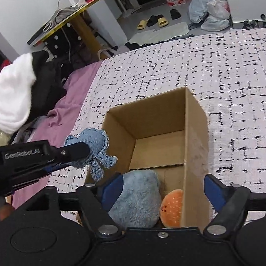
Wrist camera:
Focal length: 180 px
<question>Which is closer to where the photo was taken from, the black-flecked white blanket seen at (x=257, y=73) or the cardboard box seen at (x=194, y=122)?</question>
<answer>cardboard box</answer>
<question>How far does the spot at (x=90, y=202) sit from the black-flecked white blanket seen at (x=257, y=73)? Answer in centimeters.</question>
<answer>40.5</answer>
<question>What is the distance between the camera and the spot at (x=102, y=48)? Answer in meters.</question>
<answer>1.075</answer>
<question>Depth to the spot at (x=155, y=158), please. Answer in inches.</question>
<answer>12.7</answer>
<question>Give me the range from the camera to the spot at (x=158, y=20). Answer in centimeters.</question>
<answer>174.2</answer>
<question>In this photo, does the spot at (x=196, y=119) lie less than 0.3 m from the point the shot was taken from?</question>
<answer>Yes.</answer>
